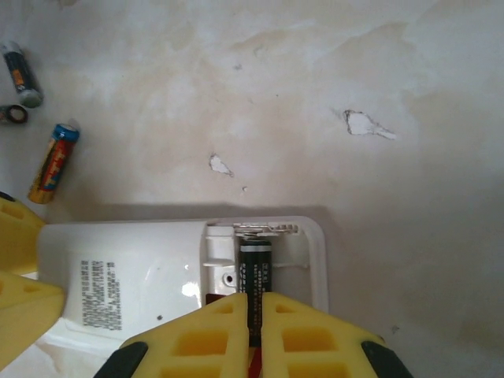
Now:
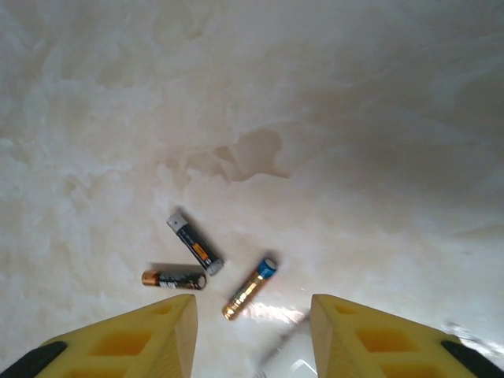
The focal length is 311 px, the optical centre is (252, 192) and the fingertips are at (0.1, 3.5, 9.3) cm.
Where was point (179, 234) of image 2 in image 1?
[5, 58]
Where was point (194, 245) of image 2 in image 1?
[14, 70]
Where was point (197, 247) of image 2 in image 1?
[16, 73]
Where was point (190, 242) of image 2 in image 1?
[11, 67]
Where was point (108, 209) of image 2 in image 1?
out of view
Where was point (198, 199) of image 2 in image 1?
[35, 29]
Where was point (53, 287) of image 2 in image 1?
out of view
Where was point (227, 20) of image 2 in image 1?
out of view
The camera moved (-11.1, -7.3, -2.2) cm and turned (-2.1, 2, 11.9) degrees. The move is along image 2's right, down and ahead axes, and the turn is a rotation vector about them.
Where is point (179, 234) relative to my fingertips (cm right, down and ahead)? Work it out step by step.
In image 1: (5, 58)
Lens distortion: small
With the camera's turn undone = (5, 58) rotated by (2.1, -2, -11.9) degrees = (-42, 98)
Shift in x = -42 − 179 = -221 px
Pixels from centre = -42 − 252 = -294 px
Depth = (focal length × move right − pixels from centre × move ahead) ÷ shift = (311 × (-11.1) − (-294) × (-2.2)) ÷ (-221) = (-3452.1 − 646.8) ÷ (-221) = -4098.9 ÷ (-221) = 18.5 cm
Right of the camera = (x − centre x) × depth ÷ focal length = (179 − 252) × 18.5 ÷ 311 = -4.3 cm
Down from the camera = (y − centre y) × depth ÷ focal length = (234 − 192) × 18.5 ÷ 311 = 2.5 cm
From the fingertips = (right, down, depth) − fingertips = (-4.3, 2.5, 18.5) − (0.1, 3.5, 9.3) = (-4.4, -1.0, 9.2) cm
Between the fingers? no
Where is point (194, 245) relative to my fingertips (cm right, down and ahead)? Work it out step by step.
In image 1: (14, 70)
Lens distortion: small
With the camera's turn undone = (14, 70) rotated by (2.1, -2, -11.9) degrees = (-29, 108)
Shift in x = -29 − 194 = -223 px
Pixels from centre = -29 − 252 = -281 px
Depth = (focal length × move right − pixels from centre × move ahead) ÷ shift = (311 × (-11.1) − (-281) × (-2.2)) ÷ (-223) = (-3452.1 − 618.2) ÷ (-223) = -4070.3 ÷ (-223) = 18.3 cm
Right of the camera = (x − centre x) × depth ÷ focal length = (194 − 252) × 18.3 ÷ 311 = -3.4 cm
Down from the camera = (y − centre y) × depth ÷ focal length = (245 − 192) × 18.3 ÷ 311 = 3.1 cm
From the fingertips = (right, down, depth) − fingertips = (-3.4, 3.1, 18.3) − (0.1, 3.5, 9.3) = (-3.5, -0.4, 9.0) cm
Between the fingers? no
